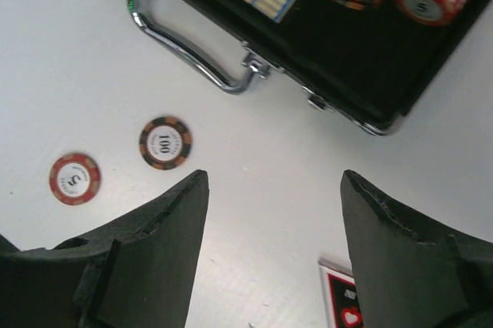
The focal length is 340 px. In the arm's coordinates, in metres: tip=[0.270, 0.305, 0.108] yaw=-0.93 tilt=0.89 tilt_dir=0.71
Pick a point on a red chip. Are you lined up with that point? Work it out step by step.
Red chip: at (74, 173)
Going straight down, the gripper lands at: (287, 160)
Offset right in the image ≈ -0.166 m
Offset up in the image ≈ -0.011 m
Image right, in the arm's axes = (cos(yaw), sin(yaw)) = (cos(-0.93), sin(-0.93)) = (0.598, -0.802)
Image up, in the arm's axes = (-sin(yaw), cos(yaw)) = (0.802, 0.598)
Move = offset right · image right + offset up · image up = -0.166 · (0.598, -0.802) + (-0.011) · (0.802, 0.598) = (-0.108, 0.127) m
New position = tip + move = (0.270, 0.305) + (-0.108, 0.127) = (0.162, 0.432) m
Length of the move = √((-0.108)² + 0.127²) = 0.167 m
Lined up (within 0.02 m)? 0.167 ≥ 0.02, so no
